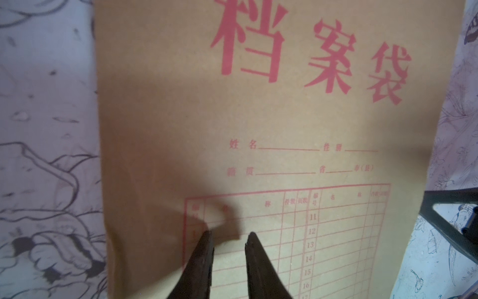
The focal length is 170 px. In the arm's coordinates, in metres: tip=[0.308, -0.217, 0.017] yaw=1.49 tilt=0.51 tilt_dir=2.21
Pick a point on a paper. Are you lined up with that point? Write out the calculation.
Paper: pixel (269, 108)
Where the gripper would land: (228, 236)
Offset right in the picture ~ 0.022 m
Offset up in the picture ~ 0.070 m
Picture right, in the arm's axes = (cos(yaw), sin(yaw)) = (cos(1.49), sin(1.49)) = (0.081, 0.997)
Picture up, in the arm's axes = (-sin(yaw), cos(yaw)) = (-0.997, 0.081)
Move = offset right * picture right + offset up * picture up = 0.022 * (0.081, 0.997) + 0.070 * (-0.997, 0.081) = (-0.068, 0.028) m
Target = tip + move = (0.308, -0.217) + (-0.068, 0.028) = (0.240, -0.189) m
Length of the move = sqrt((-0.068)**2 + 0.028**2) = 0.074 m
Lined up (within 0.02 m)? 0.074 >= 0.02, so no
